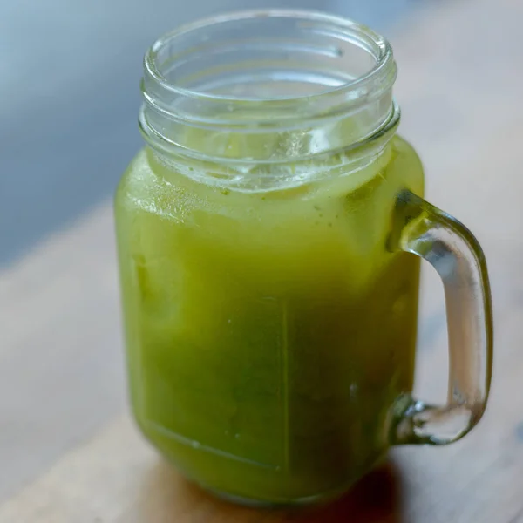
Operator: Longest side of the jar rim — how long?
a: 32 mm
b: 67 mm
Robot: b
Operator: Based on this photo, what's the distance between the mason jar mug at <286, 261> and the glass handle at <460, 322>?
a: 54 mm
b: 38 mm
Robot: a
